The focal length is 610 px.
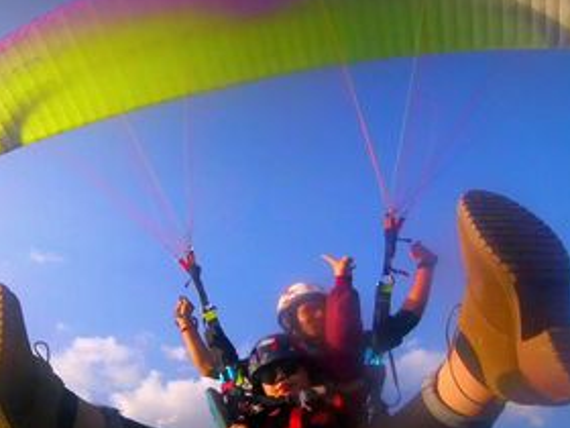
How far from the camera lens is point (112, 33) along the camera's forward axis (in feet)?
17.2

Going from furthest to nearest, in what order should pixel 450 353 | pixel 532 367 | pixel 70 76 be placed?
pixel 70 76 → pixel 450 353 → pixel 532 367

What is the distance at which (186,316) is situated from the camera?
15.6 ft

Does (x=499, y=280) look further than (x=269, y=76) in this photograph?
No

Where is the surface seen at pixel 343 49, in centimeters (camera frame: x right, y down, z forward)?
(53, -150, 574)

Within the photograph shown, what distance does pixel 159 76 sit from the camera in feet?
18.7

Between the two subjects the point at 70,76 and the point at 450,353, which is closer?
the point at 450,353

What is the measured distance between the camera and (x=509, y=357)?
2406 millimetres

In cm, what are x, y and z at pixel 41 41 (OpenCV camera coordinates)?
(-207, -146, 517)

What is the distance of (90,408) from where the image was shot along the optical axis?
2.78 m

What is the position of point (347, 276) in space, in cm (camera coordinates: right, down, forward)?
(39, 39, 387)

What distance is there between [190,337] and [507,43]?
145 inches

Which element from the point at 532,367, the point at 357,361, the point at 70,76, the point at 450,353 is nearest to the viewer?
the point at 532,367

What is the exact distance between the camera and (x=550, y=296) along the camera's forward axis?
2402 millimetres

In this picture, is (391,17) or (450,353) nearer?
(450,353)

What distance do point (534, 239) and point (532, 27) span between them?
3.54m

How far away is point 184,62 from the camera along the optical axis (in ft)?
18.4

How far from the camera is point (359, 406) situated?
3.40 metres

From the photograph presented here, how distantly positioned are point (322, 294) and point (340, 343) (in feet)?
2.72

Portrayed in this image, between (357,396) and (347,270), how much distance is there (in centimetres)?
85

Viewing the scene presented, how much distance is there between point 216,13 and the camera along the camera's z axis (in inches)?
210

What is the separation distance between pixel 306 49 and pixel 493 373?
3.94 meters

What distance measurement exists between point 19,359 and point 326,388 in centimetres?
157
